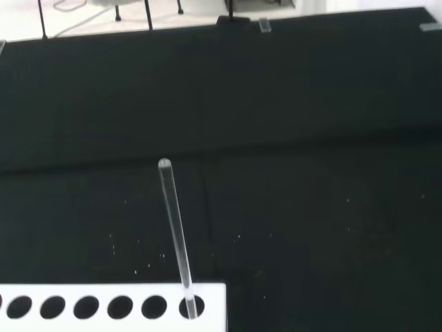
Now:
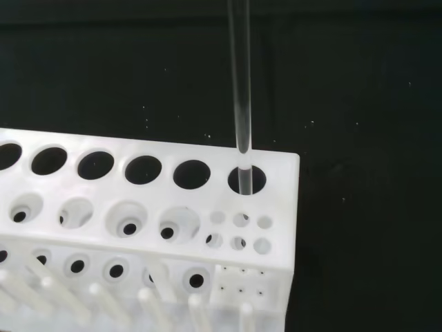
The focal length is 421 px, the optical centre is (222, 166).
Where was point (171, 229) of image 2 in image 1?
out of view
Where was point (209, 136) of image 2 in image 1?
[163, 255]
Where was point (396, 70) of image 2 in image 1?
[296, 189]
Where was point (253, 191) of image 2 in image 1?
[197, 314]
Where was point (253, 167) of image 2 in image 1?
[195, 297]
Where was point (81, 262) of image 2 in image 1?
out of view
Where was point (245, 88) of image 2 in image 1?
[184, 259]
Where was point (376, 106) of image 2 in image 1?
[284, 219]
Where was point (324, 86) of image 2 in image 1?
[246, 205]
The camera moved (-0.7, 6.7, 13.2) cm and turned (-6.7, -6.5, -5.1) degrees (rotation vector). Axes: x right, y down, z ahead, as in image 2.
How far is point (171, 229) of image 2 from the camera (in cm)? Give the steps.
In image 1: out of view, so can't triangulate
Estimated depth: about 31.7 cm
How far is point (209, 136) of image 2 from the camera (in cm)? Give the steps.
In image 1: (163, 255)
Lens distortion: small
Without the rotation = (163, 255) rotated by (6.7, 6.5, 5.1) degrees = (206, 201)
Parallax in y = 201 - 136 = 65 px
Pixels from centre = 201 - 166 = 35 px
Depth = (focal length * move down - pixels from centre * move ahead) / parallax = (421 * 6.7 - 35 * 13.2) / 65 = (2820.7 - 462) / 65 = 2358.7 / 65 = 36.3 cm
